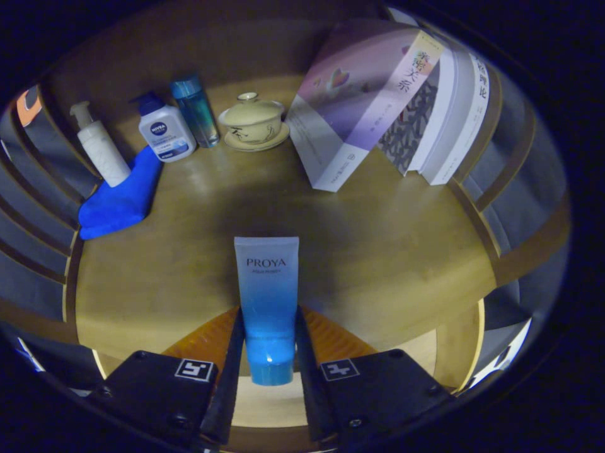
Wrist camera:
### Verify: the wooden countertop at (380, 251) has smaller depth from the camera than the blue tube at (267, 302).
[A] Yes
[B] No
[B] No

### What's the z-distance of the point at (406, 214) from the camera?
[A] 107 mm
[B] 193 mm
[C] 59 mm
[B] 193 mm

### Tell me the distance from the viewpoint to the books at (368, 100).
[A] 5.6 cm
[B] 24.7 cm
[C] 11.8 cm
[C] 11.8 cm

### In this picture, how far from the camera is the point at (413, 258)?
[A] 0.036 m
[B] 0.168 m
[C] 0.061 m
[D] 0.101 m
[B] 0.168 m

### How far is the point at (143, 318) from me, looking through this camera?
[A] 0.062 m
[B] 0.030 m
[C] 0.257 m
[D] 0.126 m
[D] 0.126 m

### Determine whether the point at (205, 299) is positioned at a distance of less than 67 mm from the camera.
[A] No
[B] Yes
[A] No

